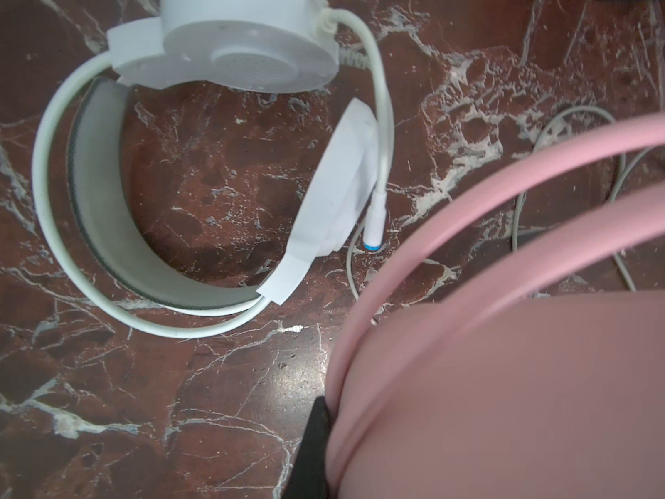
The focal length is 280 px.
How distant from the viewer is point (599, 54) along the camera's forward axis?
24.6 centimetres

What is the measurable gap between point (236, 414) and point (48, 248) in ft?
0.645

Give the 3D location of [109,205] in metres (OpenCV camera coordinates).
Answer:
(-0.155, -0.029, 0.196)

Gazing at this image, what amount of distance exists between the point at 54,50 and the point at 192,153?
114 millimetres

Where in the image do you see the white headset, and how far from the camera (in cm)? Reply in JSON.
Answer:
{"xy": [80, 207], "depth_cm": 17.8}

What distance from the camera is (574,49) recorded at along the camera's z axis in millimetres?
243

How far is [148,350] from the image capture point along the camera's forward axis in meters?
0.237

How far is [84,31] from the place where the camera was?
0.206 metres

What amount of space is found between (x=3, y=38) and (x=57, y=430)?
0.932 feet

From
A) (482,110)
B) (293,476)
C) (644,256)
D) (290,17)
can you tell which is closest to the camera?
(293,476)

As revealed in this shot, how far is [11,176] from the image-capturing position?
21.2 cm

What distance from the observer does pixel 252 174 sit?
22.9 centimetres

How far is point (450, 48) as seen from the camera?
0.233 m

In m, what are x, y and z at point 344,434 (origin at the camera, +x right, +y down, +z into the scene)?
(0.003, 0.041, 0.067)

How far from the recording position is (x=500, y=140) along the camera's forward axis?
24.6 centimetres

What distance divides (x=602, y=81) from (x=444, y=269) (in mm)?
214

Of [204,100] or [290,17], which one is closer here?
[290,17]

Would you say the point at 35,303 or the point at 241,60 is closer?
the point at 241,60
